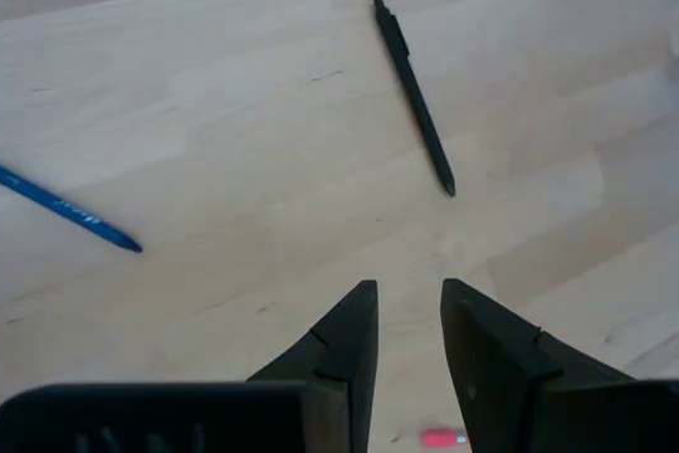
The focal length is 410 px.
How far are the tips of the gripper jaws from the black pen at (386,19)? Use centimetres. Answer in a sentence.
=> The gap from the gripper tips to the black pen at (386,19) is around 23.4 centimeters.
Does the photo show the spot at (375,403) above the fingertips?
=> No.
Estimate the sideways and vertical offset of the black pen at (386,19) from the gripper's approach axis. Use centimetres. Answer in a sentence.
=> Aligning the claw with the black pen at (386,19) in the end effector's frame takes 0.1 centimeters to the right and 9.6 centimeters up.
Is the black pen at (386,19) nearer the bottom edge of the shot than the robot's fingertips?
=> No.
